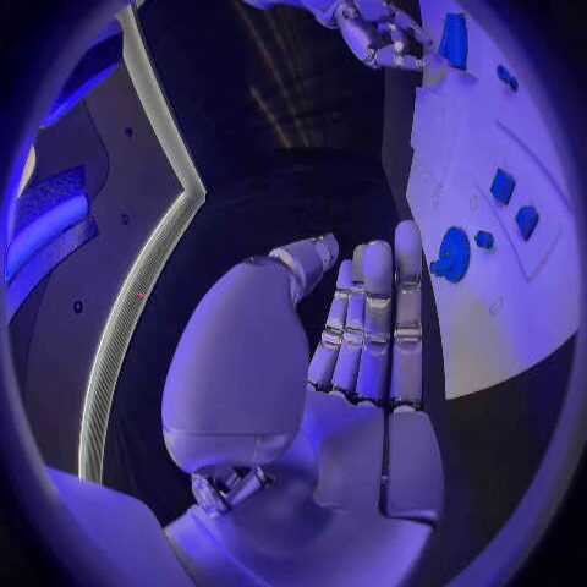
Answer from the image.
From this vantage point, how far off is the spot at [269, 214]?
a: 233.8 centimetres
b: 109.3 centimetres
b

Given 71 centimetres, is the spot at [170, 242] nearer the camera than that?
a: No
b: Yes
a

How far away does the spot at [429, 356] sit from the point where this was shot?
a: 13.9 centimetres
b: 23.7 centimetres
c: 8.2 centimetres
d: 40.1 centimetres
b

